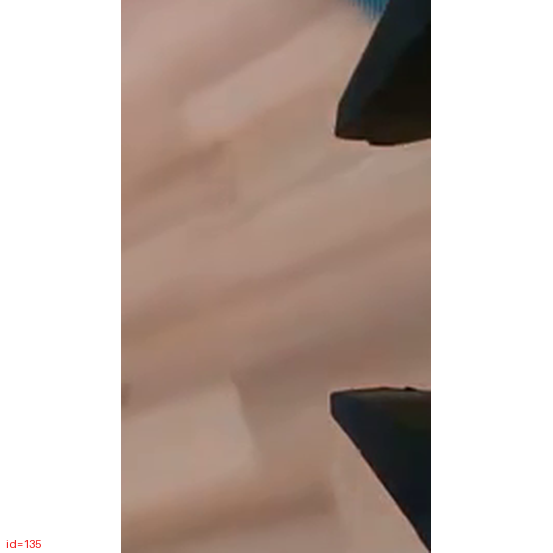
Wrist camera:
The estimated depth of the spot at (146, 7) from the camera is 30.8 centimeters.
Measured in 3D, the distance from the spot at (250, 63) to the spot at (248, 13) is 2.1 centimeters.
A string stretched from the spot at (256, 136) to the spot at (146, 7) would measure 8.4 centimeters.
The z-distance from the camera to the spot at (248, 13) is 28.7 centimeters.
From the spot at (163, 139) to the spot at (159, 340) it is 8.9 centimeters.
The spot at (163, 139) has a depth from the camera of 30.2 centimeters.
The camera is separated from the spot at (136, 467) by 30.3 centimeters.
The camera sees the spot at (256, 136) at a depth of 28.4 centimeters.
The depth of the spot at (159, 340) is 29.9 centimeters.
